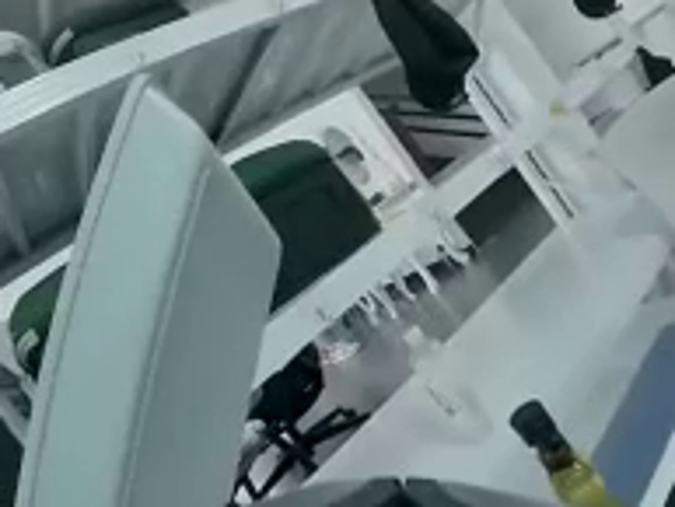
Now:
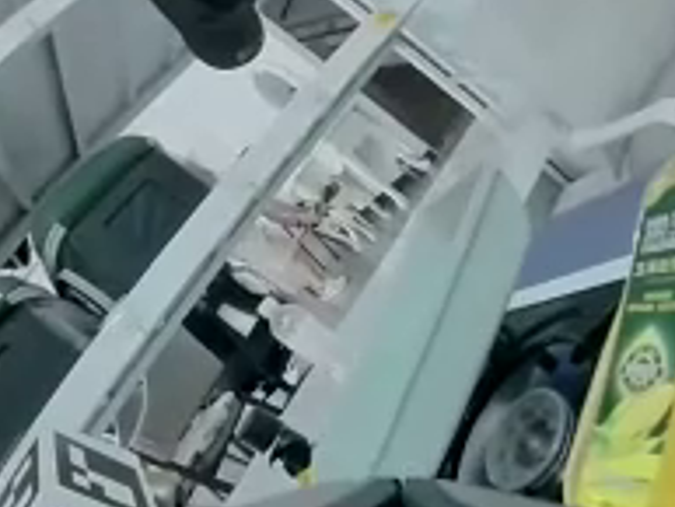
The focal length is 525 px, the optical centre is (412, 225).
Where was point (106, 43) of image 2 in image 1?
[297, 51]
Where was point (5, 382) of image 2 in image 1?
hidden
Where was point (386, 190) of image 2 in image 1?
[420, 272]
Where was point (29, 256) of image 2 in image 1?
hidden
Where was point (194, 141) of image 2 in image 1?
hidden
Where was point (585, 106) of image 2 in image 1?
out of view
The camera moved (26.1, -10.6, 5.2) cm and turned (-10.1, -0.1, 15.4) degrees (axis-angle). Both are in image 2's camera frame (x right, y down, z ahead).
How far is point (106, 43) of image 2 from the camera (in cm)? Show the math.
Match in image 1: (297, 51)
Lens distortion: too large to triangulate
Depth by eye ≈ 94.7 cm
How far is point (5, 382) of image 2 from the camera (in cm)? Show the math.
Match in image 1: hidden, so can't triangulate
Depth by eye ≈ 64.1 cm
